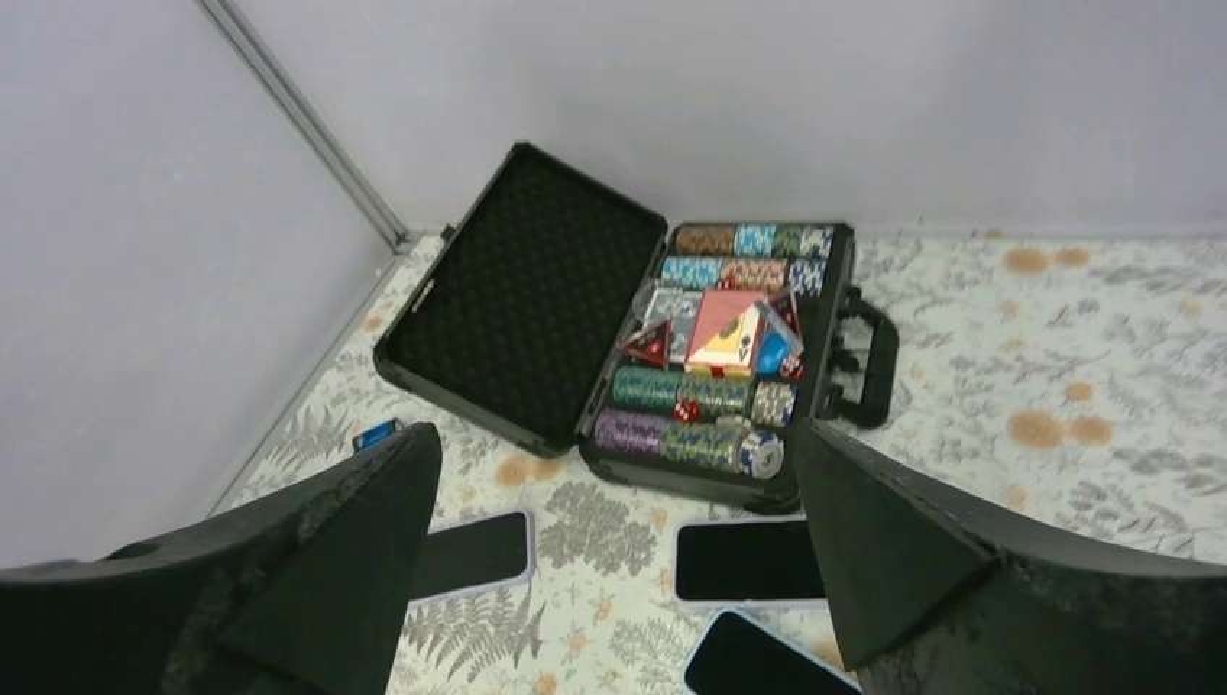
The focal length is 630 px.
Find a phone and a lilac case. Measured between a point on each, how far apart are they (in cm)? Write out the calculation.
Phone: pixel (743, 558), depth ≈ 53.0 cm
Lilac case: pixel (521, 578), depth ≈ 59.4 cm
Difference across the image ≈ 20.2 cm
Depth difference = 59.4 − 53.0 = 6.4 cm
Straight-line distance = √(difference across the image² + depth difference²) = √(20.2² + 6.4²) = 21.2 cm
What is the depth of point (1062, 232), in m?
0.642
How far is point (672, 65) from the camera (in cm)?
65.9
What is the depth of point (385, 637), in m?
0.115
